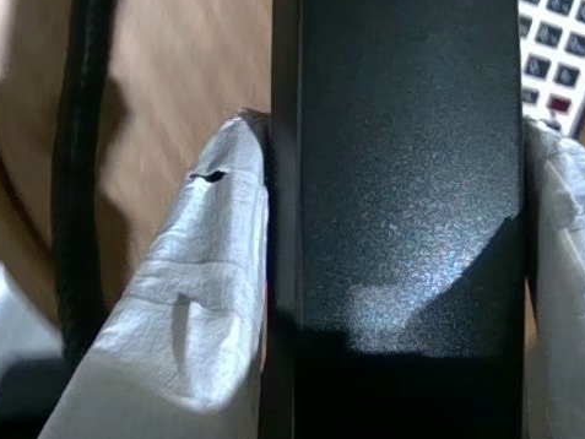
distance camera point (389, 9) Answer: about 9.7cm
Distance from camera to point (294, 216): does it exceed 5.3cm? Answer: yes
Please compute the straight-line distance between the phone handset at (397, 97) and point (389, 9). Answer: about 1.1cm
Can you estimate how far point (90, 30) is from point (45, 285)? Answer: about 9.8cm
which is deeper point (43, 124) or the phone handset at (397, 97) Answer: point (43, 124)
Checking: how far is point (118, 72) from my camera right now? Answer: about 31.9cm
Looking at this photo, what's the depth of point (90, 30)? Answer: about 29.7cm
